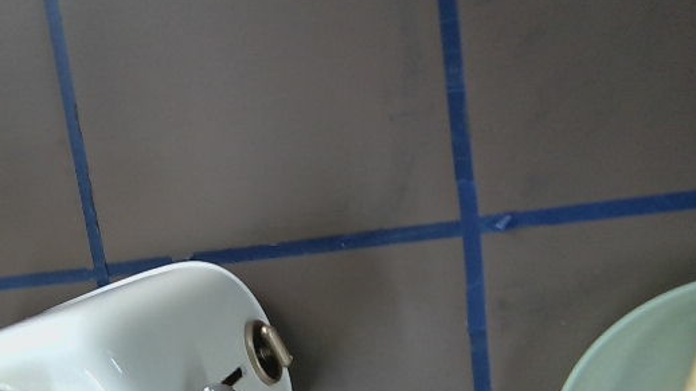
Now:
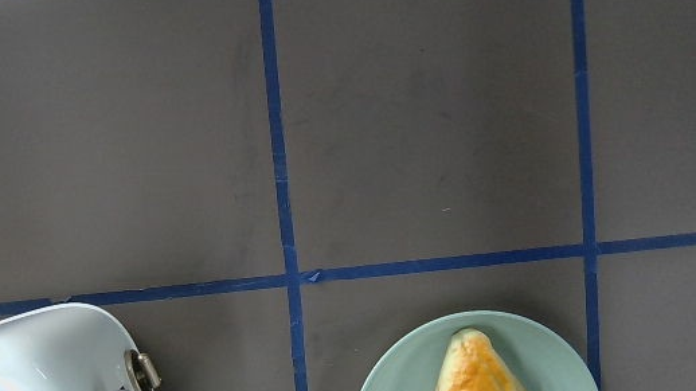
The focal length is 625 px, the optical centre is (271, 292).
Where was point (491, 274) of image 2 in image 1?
out of view
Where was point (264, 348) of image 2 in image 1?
[429, 318]
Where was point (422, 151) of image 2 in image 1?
[678, 24]
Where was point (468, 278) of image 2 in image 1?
out of view
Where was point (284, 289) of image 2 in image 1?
[458, 240]
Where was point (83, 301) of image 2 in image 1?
[205, 260]
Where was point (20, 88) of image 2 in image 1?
[125, 1]
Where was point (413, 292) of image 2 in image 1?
[655, 241]
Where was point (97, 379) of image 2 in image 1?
[194, 366]
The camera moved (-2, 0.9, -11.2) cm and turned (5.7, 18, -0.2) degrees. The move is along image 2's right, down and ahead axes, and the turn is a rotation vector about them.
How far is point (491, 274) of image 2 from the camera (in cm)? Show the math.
Same point in image 1: out of view, so can't triangulate
Depth ≈ 49.5 cm
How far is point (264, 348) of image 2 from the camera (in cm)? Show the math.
Same point in image 1: (429, 318)
Lens distortion: small
Without the rotation = (429, 318) rotated by (-5.7, -18, 0.2) degrees = (229, 380)
Parallax in x = 229 - 264 = -35 px
Pixels from centre = 229 - 271 = -42 px
Depth = (focal length · move right - pixels from centre · move ahead) / parallax = (625 · (-2) - (-42) · (-11.2)) / (-35) = (-1250 - 470.4) / (-35) = -1720.4 / (-35) = 49.2 cm
